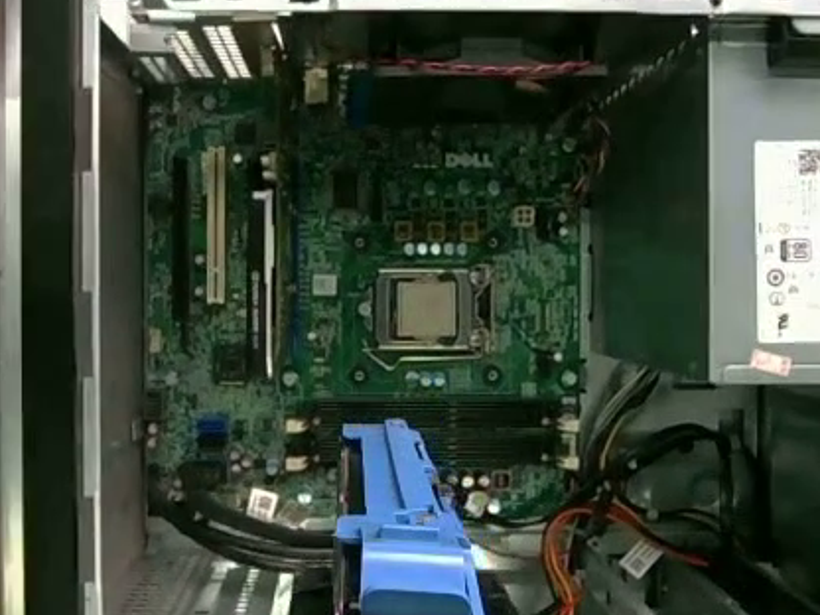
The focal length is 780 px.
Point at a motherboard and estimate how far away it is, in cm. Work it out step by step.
Position in the image: (349, 271)
Edge pixels: (148, 297), (582, 297)
Size in pixels = 582 - 148 = 434 px
True size ≈ 24.5 cm
Depth = focal length × true size / size in pixels = 780 × 24.5 / 434 = 44.0 cm
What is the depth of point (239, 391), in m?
0.438
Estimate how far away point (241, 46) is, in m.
0.368
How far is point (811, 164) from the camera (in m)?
0.298
